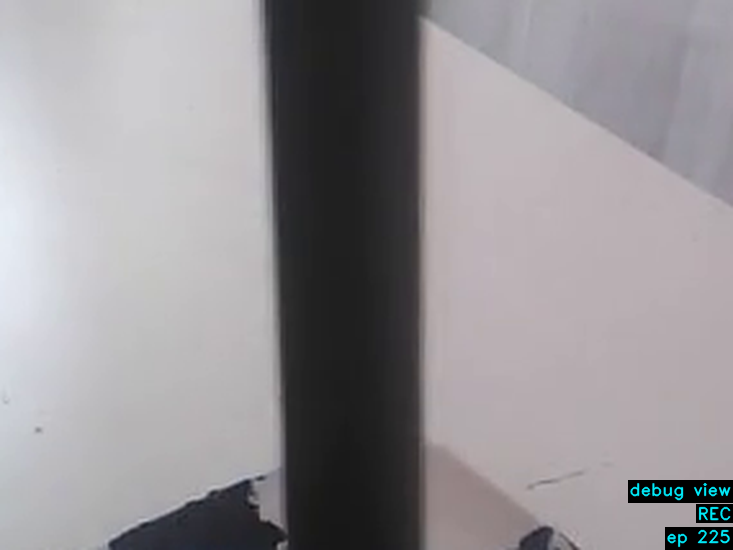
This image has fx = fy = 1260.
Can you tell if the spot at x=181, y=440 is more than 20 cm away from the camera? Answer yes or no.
Yes.
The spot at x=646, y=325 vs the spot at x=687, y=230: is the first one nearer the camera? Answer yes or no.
Yes.
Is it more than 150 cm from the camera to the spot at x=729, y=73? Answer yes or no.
No.
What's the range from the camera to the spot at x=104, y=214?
Approx. 68.0 cm.
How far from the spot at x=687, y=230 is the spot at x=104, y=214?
Approx. 34.3 cm.
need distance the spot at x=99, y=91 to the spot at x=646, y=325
Approx. 40.5 cm.
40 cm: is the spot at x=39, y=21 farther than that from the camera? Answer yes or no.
Yes.
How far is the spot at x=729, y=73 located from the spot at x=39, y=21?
Approx. 50.1 cm.
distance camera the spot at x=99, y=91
Approx. 84.6 cm.
